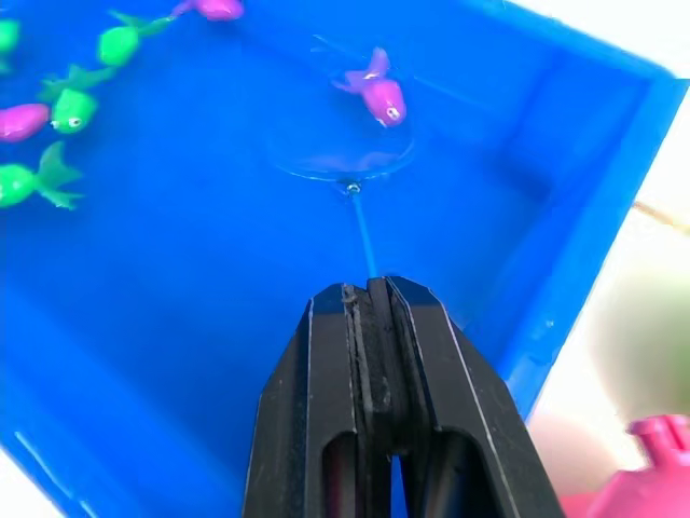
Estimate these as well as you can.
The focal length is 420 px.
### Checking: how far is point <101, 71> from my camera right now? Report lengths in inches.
8.0 inches

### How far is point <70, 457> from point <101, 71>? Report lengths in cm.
18.6 centimeters

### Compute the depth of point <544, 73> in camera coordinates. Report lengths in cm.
15.6 centimeters

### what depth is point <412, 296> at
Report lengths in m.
0.076 meters

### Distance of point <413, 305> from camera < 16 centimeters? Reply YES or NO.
YES

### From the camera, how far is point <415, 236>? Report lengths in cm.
17.1 centimeters

